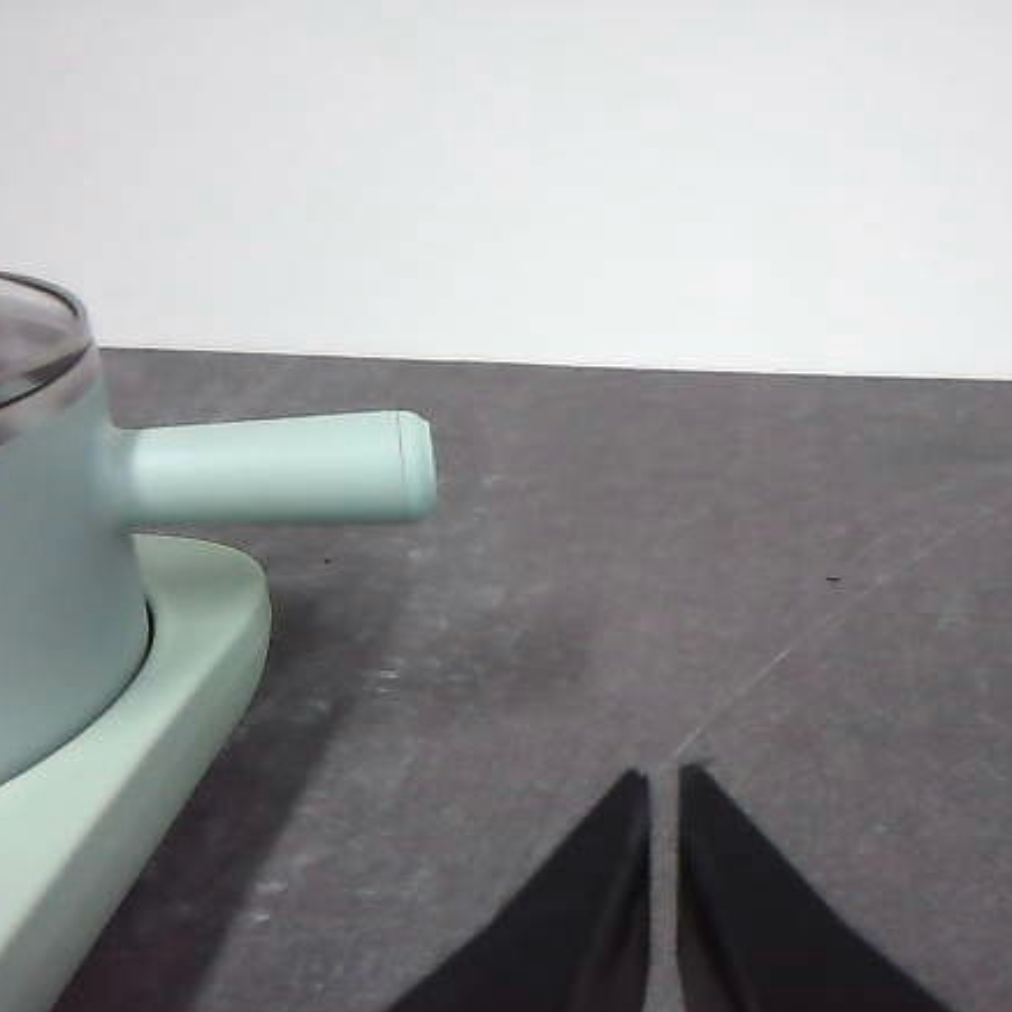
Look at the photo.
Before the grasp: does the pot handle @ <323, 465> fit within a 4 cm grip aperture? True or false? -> True
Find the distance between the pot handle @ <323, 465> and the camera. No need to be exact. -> Roughly 28 cm from the viewpoint.
